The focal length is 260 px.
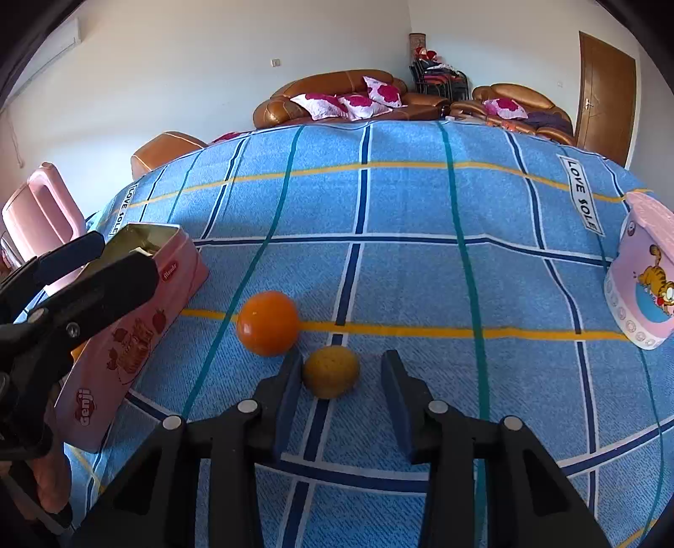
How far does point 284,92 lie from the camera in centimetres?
184.8

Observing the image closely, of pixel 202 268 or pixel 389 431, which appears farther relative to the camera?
pixel 202 268

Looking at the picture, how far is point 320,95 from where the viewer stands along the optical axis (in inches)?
68.85

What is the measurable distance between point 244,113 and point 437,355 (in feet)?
8.568

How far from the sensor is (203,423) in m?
0.068

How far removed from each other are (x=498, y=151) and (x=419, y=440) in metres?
0.251

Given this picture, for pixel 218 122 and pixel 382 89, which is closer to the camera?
pixel 218 122

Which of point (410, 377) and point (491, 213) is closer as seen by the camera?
point (410, 377)

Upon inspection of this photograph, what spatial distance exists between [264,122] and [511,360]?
2.454 meters

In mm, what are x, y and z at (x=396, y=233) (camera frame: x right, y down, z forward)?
(44, -44, 192)

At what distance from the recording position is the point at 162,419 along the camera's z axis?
0.116 m

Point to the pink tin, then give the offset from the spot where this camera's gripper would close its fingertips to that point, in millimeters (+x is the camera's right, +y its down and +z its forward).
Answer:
(139, 329), offset (-143, -9, 12)

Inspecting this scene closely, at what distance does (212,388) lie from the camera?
0.131 m

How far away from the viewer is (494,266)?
6.06 inches

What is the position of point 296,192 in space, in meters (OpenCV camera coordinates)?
(-0.041, -0.094, 0.232)

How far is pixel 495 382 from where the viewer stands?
0.352 ft

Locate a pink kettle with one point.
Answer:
[42, 211]

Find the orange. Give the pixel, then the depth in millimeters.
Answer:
(268, 323), 124 millimeters

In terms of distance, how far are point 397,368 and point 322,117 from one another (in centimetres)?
215.3

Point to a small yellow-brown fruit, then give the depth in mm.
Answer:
[331, 371], 112 mm

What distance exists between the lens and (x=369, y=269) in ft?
0.565
